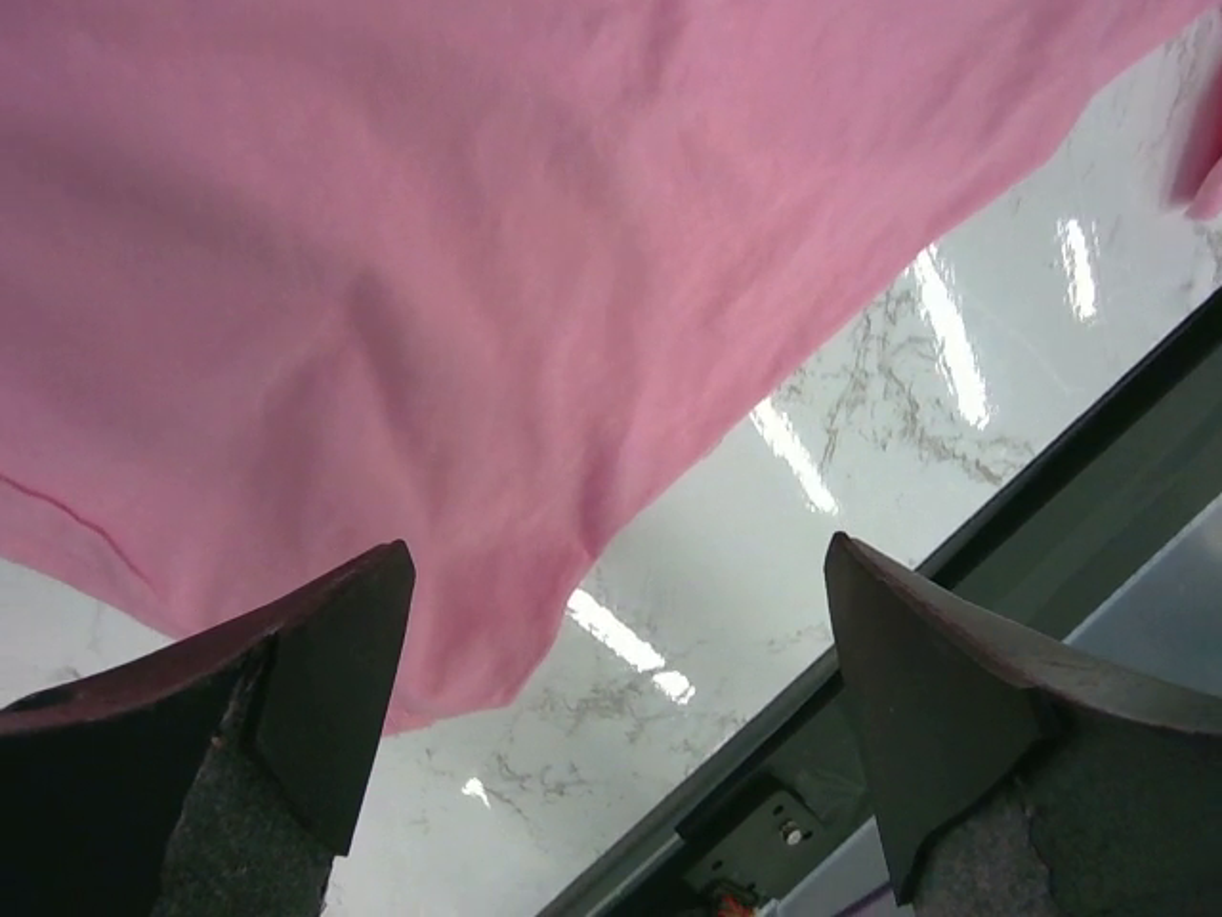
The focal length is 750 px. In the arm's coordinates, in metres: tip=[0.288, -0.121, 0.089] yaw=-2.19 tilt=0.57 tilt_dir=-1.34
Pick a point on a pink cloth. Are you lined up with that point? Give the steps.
Pink cloth: at (434, 276)
Going straight down, the gripper lands at: (505, 411)
Gap right in the picture ≈ -0.017 m
Gap up in the picture ≈ 0.041 m
Picture right, in the arm's axes = (cos(yaw), sin(yaw)) = (cos(-2.19), sin(-2.19)) = (-0.580, -0.814)
Picture up, in the arm's axes = (-sin(yaw), cos(yaw)) = (0.814, -0.580)
Move = gap right × picture right + gap up × picture up = -0.017 × (-0.580, -0.814) + 0.041 × (0.814, -0.580) = (0.043, -0.010) m
New position = tip + move = (0.288, -0.121) + (0.043, -0.010) = (0.331, -0.131) m
Distance to move = √(0.043² + (-0.010)²) = 0.044 m
Lined up (within 0.02 m)? 0.044 ≥ 0.02, so no
